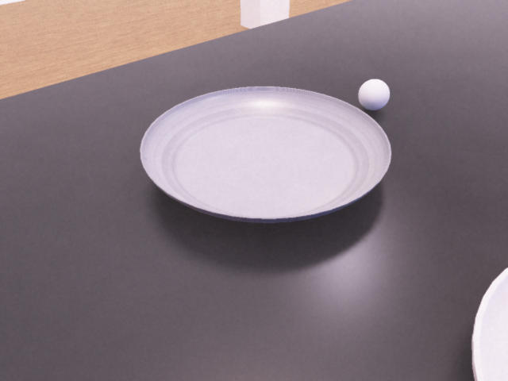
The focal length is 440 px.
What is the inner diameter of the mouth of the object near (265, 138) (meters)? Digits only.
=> 0.19
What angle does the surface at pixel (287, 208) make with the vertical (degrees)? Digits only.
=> 90
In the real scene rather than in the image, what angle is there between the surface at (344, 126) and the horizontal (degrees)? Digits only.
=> 32
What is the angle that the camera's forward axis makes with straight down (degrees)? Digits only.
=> 53
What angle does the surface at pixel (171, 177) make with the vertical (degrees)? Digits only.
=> 61
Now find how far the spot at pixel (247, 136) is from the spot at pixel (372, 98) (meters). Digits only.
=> 0.13
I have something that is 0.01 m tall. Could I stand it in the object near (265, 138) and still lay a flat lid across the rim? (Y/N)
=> Y
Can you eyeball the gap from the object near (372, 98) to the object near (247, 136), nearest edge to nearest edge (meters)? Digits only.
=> 0.04
